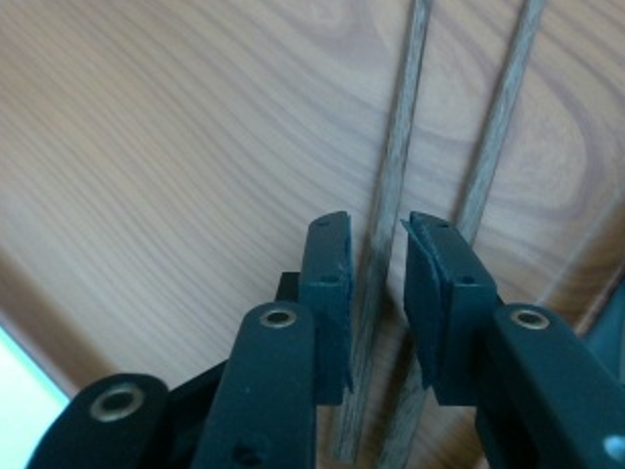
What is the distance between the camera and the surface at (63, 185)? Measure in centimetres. Close to 12.3 cm.
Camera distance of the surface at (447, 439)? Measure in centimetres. About 10.6 cm.
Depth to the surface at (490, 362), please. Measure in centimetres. Roughly 6.9 cm.
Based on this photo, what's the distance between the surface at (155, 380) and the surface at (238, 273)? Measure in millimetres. Estimated: 57 mm.
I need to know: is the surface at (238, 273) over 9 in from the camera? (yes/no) no
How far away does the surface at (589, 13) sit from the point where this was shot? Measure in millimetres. 141 mm.
